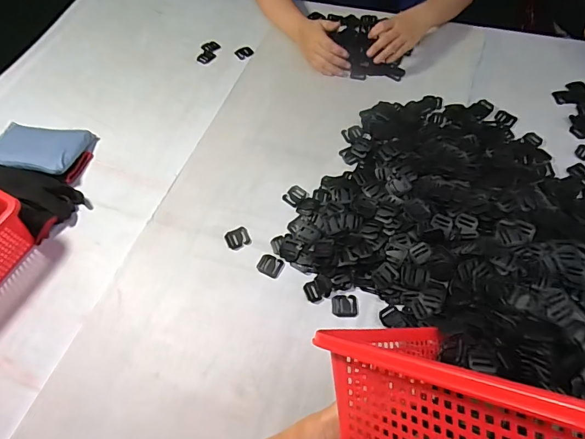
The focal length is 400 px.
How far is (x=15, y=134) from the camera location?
0.723 meters

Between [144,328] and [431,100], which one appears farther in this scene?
[431,100]

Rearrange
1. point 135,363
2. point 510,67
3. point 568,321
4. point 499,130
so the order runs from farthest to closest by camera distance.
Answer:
point 510,67 → point 499,130 → point 135,363 → point 568,321

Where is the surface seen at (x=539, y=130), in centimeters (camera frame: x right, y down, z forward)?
(42.7, -15.3, 69.0)

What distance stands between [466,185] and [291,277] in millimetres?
301

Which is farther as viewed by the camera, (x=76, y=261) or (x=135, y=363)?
(x=76, y=261)

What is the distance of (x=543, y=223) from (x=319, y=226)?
1.048 feet

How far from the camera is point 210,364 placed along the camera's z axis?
534 millimetres

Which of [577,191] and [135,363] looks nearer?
[135,363]

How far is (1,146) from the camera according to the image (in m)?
0.709

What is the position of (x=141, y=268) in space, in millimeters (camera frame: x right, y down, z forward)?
(-233, 76, 616)

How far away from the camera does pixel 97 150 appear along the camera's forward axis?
732mm

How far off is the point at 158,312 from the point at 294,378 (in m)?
0.218

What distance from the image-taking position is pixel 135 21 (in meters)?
0.915

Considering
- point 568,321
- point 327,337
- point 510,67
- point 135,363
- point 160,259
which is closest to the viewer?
point 327,337

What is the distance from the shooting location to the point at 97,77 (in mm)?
829

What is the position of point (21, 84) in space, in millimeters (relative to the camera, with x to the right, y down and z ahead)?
(-571, -283, 840)

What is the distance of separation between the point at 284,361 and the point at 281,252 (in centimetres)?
15.7

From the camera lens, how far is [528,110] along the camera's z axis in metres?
0.718

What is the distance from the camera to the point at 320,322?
0.552 m

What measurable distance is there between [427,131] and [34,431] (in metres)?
0.711

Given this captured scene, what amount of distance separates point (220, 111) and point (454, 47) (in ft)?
1.626

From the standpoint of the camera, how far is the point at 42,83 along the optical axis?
2.728 feet
